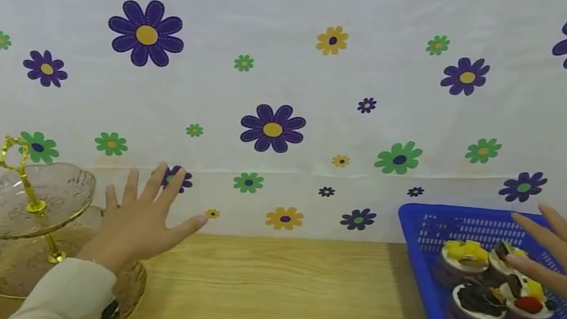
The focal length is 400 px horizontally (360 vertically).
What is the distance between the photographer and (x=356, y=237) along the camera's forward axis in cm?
78.7

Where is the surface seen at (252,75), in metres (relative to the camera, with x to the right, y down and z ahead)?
(-0.044, -0.129, 0.567)

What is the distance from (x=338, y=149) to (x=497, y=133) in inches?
9.31

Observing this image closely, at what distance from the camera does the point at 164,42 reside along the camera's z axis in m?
0.525

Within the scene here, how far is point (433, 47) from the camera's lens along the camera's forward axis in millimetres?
571

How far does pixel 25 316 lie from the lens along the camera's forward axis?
30.2 centimetres

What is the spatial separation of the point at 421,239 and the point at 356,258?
0.117m

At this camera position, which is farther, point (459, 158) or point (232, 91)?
point (459, 158)

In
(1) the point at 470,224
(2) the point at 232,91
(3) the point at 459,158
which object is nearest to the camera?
(2) the point at 232,91

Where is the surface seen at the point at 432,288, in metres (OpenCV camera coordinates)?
(0.197, 0.193, 0.573)

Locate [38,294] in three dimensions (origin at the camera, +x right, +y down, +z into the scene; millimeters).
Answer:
(-214, 131, 325)

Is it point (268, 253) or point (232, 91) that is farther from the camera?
point (268, 253)

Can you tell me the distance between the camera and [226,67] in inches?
21.85

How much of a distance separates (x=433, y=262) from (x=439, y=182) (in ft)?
0.493

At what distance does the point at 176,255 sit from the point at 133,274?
88 millimetres

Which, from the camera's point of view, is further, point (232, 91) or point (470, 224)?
point (470, 224)

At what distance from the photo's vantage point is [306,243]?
0.773m

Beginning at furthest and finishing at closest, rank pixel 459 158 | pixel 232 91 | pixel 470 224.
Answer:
pixel 470 224, pixel 459 158, pixel 232 91

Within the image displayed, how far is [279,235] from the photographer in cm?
77.5

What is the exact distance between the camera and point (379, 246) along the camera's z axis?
78.0cm

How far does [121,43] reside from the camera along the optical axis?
521 mm

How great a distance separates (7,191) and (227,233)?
0.394 metres

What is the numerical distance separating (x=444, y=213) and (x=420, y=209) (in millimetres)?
53
